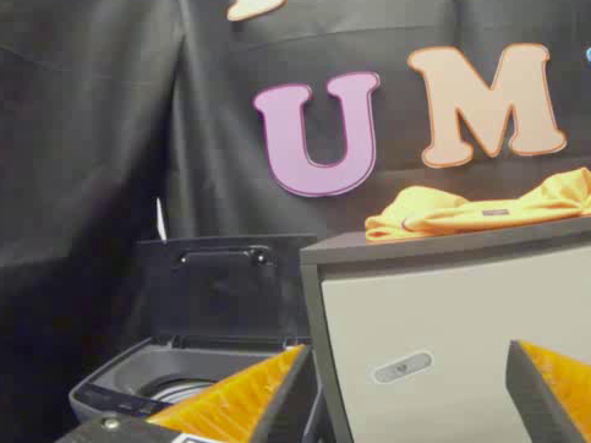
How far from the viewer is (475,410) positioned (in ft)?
1.113

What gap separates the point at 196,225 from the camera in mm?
952

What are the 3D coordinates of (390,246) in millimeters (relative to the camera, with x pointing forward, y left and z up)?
(347, -83, -26)

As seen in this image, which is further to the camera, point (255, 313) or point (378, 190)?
point (378, 190)

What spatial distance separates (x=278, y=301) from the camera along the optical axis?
0.666 m

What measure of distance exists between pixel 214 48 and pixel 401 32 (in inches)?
18.78

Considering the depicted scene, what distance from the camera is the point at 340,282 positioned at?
0.361 metres

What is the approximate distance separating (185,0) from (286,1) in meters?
0.314

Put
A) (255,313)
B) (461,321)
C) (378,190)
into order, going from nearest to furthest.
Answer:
(461,321)
(255,313)
(378,190)

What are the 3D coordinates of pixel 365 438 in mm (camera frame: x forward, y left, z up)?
(367, -53, -267)

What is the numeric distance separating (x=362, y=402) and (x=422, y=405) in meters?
0.060

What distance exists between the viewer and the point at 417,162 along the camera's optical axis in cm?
82.4

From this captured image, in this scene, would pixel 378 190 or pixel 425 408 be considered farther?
pixel 378 190

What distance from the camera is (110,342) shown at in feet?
2.428

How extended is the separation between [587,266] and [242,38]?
37.29 inches

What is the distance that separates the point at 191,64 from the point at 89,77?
0.993 feet

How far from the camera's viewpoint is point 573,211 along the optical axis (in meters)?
0.310

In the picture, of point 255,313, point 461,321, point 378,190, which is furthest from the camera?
point 378,190

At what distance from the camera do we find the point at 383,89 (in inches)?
32.54

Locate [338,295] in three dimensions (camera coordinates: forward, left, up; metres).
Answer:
(0.363, -0.037, -0.078)

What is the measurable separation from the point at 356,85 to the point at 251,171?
336mm

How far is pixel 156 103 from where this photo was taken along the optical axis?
0.873 meters

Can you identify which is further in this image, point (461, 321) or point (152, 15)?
point (152, 15)
